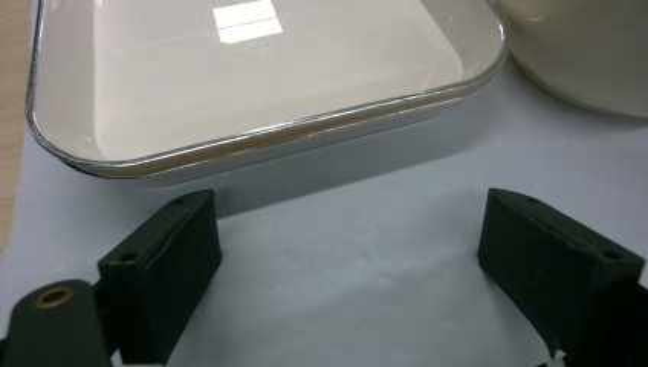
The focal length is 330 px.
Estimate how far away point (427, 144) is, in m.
0.136
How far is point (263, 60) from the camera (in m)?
0.148
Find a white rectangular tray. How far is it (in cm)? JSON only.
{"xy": [260, 75], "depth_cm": 14.4}
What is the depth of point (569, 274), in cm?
6.7
